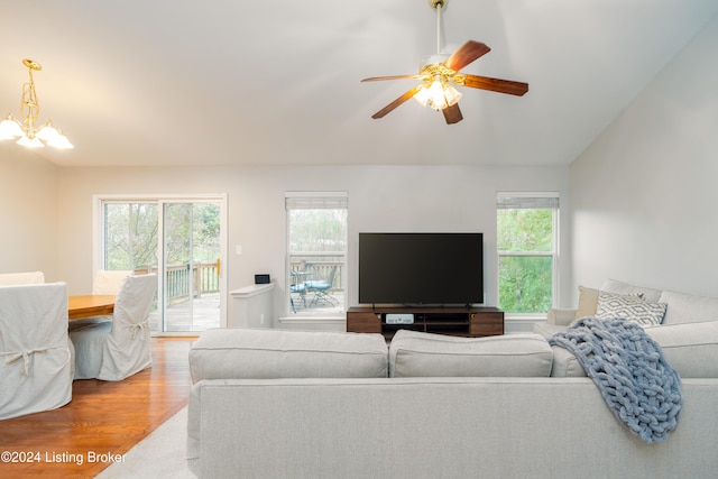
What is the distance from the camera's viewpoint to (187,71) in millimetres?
3363

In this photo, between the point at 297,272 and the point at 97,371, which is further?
the point at 297,272

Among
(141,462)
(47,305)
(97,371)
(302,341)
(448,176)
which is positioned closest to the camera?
(302,341)

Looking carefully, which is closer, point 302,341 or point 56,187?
point 302,341

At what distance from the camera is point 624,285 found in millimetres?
3488

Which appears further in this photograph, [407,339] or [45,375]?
[45,375]

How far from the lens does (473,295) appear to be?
4617 millimetres

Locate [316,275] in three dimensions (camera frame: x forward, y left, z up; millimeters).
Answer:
(5070, 572, -488)

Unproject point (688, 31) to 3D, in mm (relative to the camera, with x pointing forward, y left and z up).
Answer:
(2967, -2619, 1651)

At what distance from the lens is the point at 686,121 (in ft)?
10.0

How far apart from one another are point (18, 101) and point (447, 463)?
504cm

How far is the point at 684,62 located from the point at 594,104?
778 millimetres

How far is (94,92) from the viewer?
144 inches

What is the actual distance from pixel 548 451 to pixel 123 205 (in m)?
5.61

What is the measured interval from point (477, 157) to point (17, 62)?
188 inches

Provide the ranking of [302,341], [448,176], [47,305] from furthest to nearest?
[448,176], [47,305], [302,341]

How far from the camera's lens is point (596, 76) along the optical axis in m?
3.44

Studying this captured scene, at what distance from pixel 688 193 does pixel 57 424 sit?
198 inches

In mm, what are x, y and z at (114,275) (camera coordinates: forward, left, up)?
(4086, 2673, -393)

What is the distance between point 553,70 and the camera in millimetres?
3369

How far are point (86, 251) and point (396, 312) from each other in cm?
424

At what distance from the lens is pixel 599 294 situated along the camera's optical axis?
329 cm

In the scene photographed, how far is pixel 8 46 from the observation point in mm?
3139
